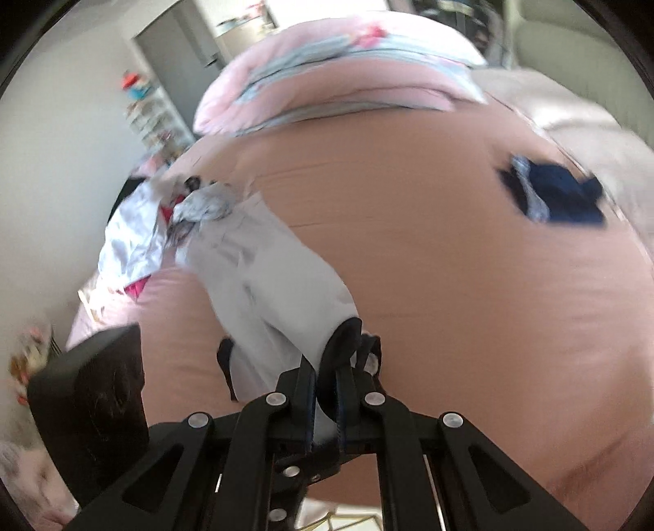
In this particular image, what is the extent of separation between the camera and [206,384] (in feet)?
0.997

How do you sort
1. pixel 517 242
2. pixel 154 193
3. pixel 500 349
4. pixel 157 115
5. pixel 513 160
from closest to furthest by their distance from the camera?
pixel 500 349
pixel 517 242
pixel 513 160
pixel 154 193
pixel 157 115

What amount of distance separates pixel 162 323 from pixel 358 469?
0.418m

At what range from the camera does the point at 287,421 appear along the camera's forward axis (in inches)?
2.88

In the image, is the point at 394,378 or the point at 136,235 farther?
the point at 136,235

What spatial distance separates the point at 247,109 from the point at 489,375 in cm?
85.3

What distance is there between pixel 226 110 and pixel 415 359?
83.3 cm

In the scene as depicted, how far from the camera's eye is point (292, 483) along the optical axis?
10.3 cm

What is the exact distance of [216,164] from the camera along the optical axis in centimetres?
78.2

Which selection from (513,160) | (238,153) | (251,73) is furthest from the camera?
(238,153)

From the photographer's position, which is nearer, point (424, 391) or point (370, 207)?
point (424, 391)

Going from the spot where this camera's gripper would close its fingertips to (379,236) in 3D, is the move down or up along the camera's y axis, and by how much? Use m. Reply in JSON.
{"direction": "up", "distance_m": 0.103}

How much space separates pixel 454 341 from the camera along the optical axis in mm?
238

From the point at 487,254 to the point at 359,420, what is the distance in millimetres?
296

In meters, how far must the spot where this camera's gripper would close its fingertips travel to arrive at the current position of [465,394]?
0.173

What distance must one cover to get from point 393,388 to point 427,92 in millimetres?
670

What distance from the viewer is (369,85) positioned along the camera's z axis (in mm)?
494

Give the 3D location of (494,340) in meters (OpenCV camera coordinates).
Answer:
(0.181, 0.062, 0.221)

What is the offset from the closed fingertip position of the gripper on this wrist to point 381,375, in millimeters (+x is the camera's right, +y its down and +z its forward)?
(57, 60, 117)

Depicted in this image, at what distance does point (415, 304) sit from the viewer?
0.277m

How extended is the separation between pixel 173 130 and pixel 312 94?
2.167 meters

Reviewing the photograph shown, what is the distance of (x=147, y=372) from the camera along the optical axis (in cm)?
35.3

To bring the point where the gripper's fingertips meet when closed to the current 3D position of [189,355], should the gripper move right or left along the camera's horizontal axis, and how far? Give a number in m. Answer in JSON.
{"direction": "left", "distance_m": 0.215}

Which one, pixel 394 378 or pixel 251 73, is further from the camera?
pixel 251 73

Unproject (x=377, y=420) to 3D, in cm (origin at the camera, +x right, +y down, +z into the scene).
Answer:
(1.7, 4.5, 7.2)

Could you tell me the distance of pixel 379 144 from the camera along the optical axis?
50.2 cm

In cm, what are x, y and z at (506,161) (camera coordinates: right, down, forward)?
(35.5, -23.9, 35.7)
